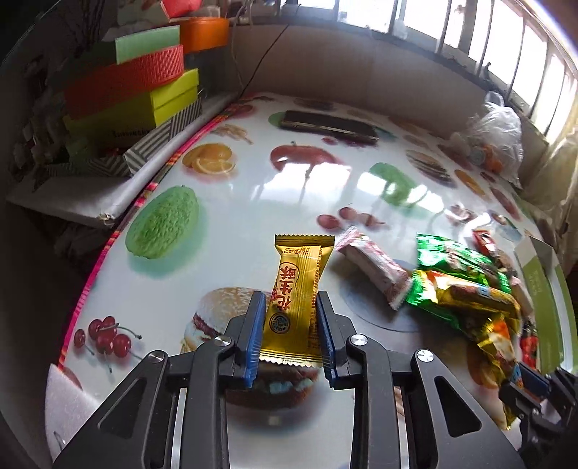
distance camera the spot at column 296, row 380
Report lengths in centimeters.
12.2 cm.
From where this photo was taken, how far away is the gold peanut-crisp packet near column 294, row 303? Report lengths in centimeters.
11.4 cm.
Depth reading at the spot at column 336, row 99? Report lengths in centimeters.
46.2 cm.
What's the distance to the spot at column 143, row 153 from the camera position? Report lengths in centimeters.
24.5 cm.
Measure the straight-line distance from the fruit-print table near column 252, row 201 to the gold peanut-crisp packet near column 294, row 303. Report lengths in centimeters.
12.6 cm.
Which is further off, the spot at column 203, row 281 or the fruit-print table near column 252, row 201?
The fruit-print table near column 252, row 201.
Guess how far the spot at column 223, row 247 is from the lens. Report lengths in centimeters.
17.7 cm.
